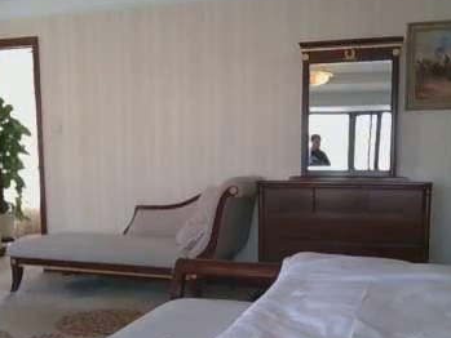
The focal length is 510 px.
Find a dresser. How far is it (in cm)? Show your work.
Location: (334, 216)
Opposite edges: (259, 219), (429, 219)
Apparent size = 429 − 259 = 170 px
Physical size ≈ 113.3 cm
Depth = focal length × physical size ÷ apparent size = 510 × 113.3 ÷ 170 = 339.9 cm
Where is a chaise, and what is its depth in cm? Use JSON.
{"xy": [202, 227], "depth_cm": 355.5}
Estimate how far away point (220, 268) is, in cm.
205.3
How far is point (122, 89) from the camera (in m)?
4.246
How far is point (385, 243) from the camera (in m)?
3.342
